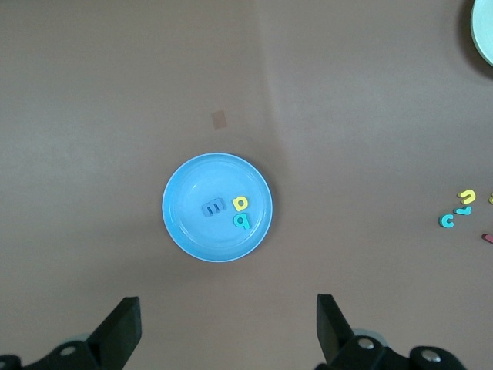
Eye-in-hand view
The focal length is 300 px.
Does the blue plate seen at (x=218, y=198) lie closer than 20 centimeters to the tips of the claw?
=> no
